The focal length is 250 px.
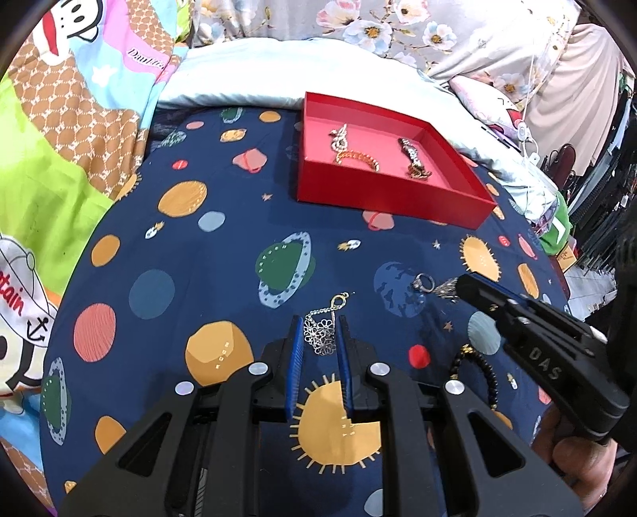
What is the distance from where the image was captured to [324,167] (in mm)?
204

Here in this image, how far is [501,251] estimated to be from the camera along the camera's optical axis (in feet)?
0.882

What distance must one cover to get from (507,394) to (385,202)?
235mm

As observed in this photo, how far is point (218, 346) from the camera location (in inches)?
5.67

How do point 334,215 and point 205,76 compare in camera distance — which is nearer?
point 334,215

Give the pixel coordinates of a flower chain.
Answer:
(319, 336)

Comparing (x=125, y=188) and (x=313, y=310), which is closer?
(x=313, y=310)

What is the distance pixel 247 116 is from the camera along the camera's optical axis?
0.343 meters

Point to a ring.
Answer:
[424,283]

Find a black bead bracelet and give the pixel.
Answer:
(476,368)

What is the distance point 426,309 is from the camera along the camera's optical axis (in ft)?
0.639

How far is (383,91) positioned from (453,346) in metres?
0.607

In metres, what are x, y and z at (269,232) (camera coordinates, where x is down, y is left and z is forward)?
(-0.022, 0.043, 0.208)

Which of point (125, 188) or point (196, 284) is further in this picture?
point (125, 188)

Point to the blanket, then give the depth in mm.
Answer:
(223, 255), 186 mm

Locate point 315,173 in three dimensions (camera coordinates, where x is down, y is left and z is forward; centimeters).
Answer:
(-7.6, 0.3, 20.9)

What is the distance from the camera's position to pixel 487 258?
25.3 centimetres

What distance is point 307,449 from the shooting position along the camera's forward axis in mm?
116

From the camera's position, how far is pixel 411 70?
2.806 feet

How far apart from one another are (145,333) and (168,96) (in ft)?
1.329

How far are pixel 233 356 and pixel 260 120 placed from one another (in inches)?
13.72
